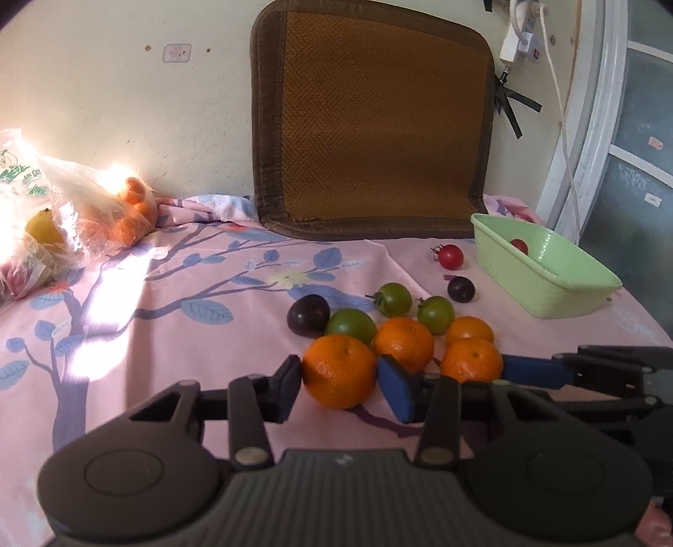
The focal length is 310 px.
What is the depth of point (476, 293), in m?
0.289
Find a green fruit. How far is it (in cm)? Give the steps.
Position in the image: (349, 322)
Edge pixels: (329, 319), (376, 330)
Size in the image = √((376 − 329)² + (330 − 319)²) = 48 px
Real size ≈ 3.0 cm
Depth = focal length × real size / size in the image = 310 × 3.0 / 48 = 19.4 cm
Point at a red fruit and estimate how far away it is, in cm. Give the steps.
Position in the image: (449, 255)
Edge pixels: (444, 246), (456, 269)
Size in the image = √((456 − 444)² + (269 − 246)²) = 26 px
Real size ≈ 2.8 cm
Depth = focal length × real size / size in the image = 310 × 2.8 / 26 = 33.4 cm
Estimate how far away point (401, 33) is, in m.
0.304
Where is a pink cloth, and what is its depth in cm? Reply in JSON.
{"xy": [197, 302], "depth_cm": 21.3}
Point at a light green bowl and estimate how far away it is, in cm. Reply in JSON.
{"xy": [557, 282], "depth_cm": 22.9}
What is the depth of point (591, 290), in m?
0.239
